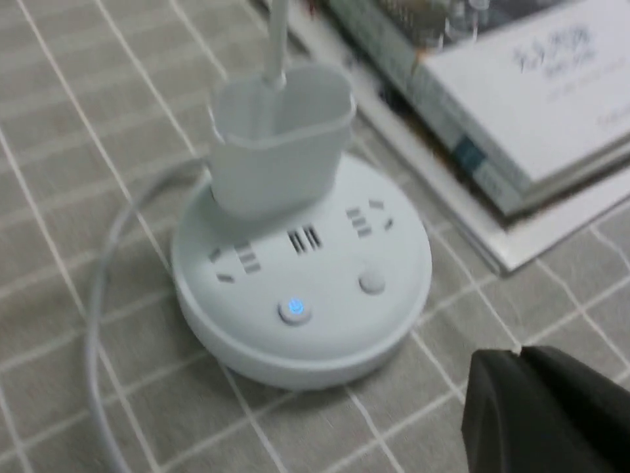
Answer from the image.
Along the camera's viewing axis, the desk lamp near 321,328 is 28.4 cm out.
Looking through the camera, point 18,405 is about 27.9 cm away.
The distance of point 394,276 from the desk lamp near 321,328 is about 4.9 cm.
